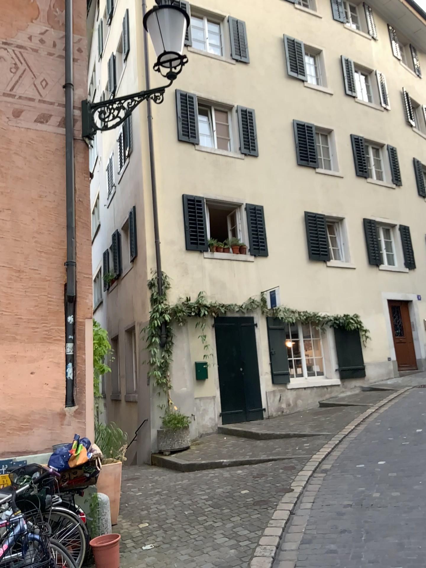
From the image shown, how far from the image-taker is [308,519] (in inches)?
174

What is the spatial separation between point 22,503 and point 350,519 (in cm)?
282

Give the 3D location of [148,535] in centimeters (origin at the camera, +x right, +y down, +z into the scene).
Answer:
(-61, 237, 447)

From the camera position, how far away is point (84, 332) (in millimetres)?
4484

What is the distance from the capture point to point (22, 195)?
14.8ft

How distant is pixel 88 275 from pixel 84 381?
102 cm

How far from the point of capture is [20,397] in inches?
163

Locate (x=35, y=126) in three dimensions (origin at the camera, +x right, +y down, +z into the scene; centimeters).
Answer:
(-179, -156, 478)

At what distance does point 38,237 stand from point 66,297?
24.5 inches

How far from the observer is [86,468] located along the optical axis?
394 cm

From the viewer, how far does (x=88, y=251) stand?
4707mm

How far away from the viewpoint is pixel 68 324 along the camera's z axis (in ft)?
14.8

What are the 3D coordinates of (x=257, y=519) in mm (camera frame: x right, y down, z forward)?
(413, 2247, 4523)

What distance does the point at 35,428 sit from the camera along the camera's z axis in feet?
13.7

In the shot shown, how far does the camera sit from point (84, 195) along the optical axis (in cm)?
480
